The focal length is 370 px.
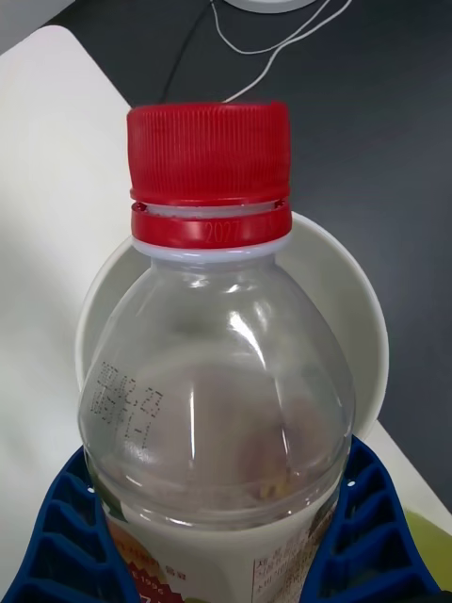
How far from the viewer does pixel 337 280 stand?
0.909 feet

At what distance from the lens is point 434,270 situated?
3.882 feet

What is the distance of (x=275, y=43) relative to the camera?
1.362 meters

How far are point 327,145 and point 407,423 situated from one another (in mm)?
953

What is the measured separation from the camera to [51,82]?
0.545 meters

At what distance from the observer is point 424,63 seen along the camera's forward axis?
1.303 metres

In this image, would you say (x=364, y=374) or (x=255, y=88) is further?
(x=255, y=88)

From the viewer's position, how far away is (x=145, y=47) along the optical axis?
4.616 ft

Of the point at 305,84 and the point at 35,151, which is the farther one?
the point at 305,84

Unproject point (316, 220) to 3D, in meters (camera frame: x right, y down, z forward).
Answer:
(0.318, -0.280, 1.245)

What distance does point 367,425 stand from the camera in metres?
0.231

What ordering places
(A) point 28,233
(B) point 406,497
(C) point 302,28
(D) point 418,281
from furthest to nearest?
(C) point 302,28 > (D) point 418,281 > (A) point 28,233 > (B) point 406,497

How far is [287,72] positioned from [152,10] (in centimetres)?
60.2

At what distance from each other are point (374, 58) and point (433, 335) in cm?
100.6

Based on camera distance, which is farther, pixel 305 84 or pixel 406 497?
pixel 305 84

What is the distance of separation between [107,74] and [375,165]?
3.454 feet

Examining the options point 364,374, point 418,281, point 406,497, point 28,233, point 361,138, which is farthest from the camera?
point 361,138

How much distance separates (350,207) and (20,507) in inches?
46.89

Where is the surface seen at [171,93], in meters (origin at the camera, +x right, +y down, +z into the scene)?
(-0.187, -0.784, 1.367)

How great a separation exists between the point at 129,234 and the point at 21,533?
0.403 metres

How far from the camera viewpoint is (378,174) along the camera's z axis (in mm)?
1252

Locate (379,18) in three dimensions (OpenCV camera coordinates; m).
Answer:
(0.578, -1.048, 1.342)

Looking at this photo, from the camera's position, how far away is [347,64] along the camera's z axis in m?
1.323
